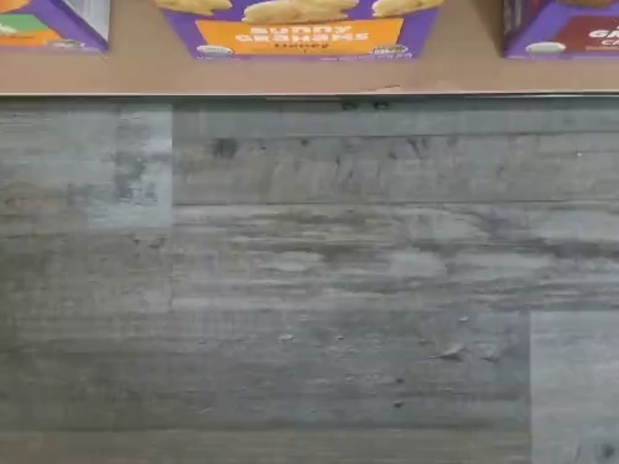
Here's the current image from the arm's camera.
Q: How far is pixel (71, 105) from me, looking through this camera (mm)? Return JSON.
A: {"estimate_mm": 533}
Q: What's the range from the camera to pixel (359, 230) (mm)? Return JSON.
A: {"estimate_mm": 524}
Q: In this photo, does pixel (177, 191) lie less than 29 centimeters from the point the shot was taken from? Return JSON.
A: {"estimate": false}
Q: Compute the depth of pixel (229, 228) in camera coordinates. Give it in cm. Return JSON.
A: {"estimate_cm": 52.7}
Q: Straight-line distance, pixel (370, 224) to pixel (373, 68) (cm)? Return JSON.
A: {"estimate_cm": 11.5}
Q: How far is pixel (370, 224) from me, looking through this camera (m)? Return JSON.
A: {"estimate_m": 0.524}
